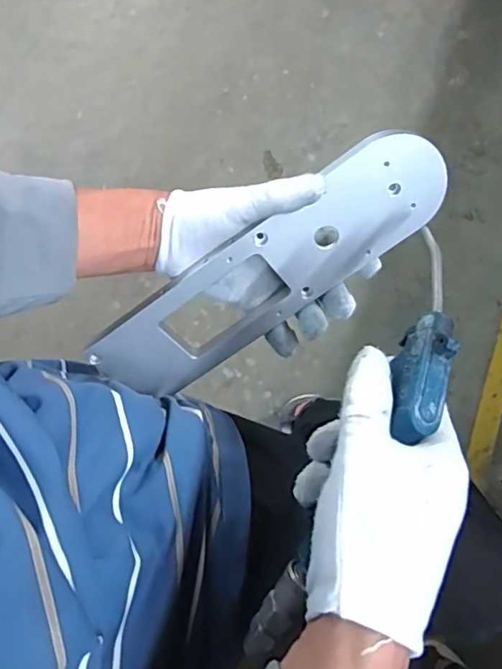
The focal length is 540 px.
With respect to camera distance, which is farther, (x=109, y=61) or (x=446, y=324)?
(x=109, y=61)

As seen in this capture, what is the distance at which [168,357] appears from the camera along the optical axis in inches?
17.60

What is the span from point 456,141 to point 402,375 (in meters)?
0.86

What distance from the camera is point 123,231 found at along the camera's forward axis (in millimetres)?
395

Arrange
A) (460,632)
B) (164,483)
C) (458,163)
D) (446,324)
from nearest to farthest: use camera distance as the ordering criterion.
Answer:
1. (446,324)
2. (164,483)
3. (460,632)
4. (458,163)

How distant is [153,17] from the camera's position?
1.13m

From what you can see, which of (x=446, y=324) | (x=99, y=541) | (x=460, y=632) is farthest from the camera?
(x=460, y=632)

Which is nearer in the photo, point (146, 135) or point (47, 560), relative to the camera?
point (47, 560)

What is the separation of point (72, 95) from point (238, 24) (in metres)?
0.38

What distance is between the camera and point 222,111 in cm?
108.4

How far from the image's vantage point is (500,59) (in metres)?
0.98

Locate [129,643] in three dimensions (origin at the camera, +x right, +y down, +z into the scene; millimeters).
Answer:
(-69, 177, 340)

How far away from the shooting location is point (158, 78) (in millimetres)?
1111

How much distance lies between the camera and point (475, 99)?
0.99 m

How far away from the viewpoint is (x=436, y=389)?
27.4 cm

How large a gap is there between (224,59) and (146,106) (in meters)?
0.19

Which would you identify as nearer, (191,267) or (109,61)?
(191,267)

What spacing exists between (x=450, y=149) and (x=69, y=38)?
2.748 ft

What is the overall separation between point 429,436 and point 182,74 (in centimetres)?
105.2

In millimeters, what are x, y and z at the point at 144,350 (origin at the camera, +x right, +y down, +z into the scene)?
(-83, 11, 444)

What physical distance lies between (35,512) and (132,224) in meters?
0.20

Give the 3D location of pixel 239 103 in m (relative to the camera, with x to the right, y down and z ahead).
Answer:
(-0.023, -0.478, 1.079)

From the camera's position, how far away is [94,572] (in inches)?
12.66
